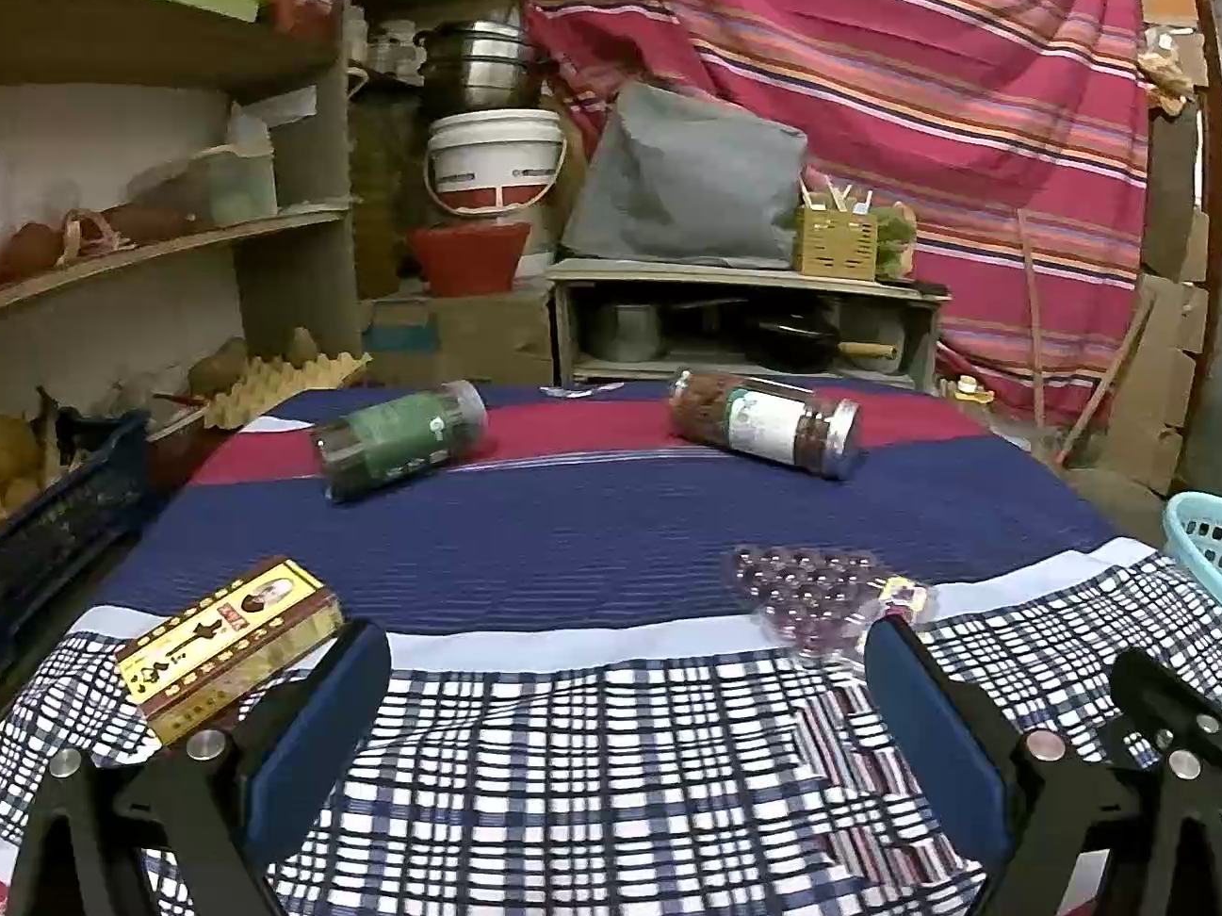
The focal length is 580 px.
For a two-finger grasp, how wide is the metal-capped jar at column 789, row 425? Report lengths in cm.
Looks like 5.5 cm.

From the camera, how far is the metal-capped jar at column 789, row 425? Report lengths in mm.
I'd estimate 395 mm.

